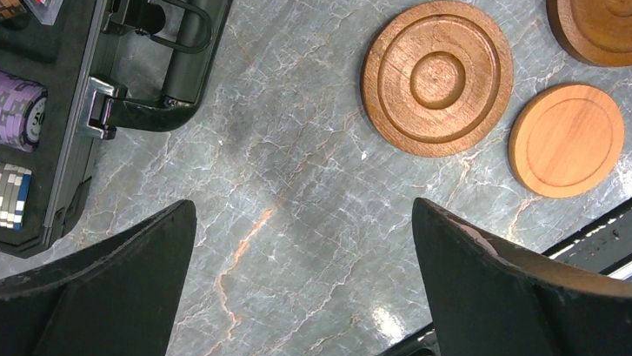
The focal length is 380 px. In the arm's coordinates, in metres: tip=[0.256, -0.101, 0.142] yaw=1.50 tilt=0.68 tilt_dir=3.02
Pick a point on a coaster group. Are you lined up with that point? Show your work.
Coaster group: at (436, 77)
Spot straight below the gripper: (295, 147)
Gap right in the picture: about 0.103 m
Gap up in the picture: about 0.050 m
Picture right, in the arm's axes = (cos(yaw), sin(yaw)) = (cos(1.50), sin(1.50)) = (0.071, 0.997)
Picture up, in the arm's axes = (-sin(yaw), cos(yaw)) = (-0.997, 0.071)
Move = gap right * picture right + gap up * picture up = 0.103 * (0.071, 0.997) + 0.050 * (-0.997, 0.071) = (-0.043, 0.106) m
New position = tip + move = (0.256, -0.101) + (-0.043, 0.106) = (0.213, 0.005) m
Length of the move = sqrt((-0.043)^2 + 0.106^2) = 0.114 m
Lined up (within 0.02 m)? 0.114 >= 0.02, so no
